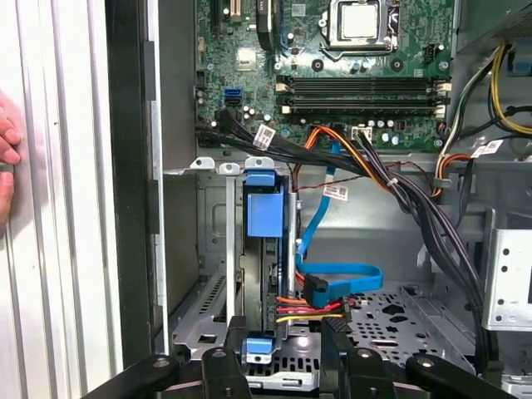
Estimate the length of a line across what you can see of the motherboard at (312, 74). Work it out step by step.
True size: about 24.4 cm
Edge pixels: (196, 73), (449, 76)
Apparent size = sqrt((449 - 196)^2 + (76 - 73)^2) = 253 px
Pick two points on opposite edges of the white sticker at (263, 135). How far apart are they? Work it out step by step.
True size: about 1.9 cm
Edge pixels: (258, 148), (268, 127)
Apparent size = sqrt((268 - 258)^2 + (148 - 127)^2) = 23 px
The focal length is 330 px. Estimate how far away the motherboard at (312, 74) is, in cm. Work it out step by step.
Depth = focal length * true size / apparent size = 330 * 24.4 / 253 = 31.8 cm
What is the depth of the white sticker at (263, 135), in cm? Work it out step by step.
Depth = focal length * true size / apparent size = 330 * 1.9 / 23 = 27.3 cm
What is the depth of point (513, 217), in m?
0.221
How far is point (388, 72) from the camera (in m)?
0.316
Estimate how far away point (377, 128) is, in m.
0.322
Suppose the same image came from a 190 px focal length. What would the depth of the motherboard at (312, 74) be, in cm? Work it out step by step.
Depth = focal length * true size / apparent size = 190 * 24.4 / 253 = 18.3 cm
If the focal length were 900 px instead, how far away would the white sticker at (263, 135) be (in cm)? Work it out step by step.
Depth = focal length * true size / apparent size = 900 * 1.9 / 23 = 74.3 cm
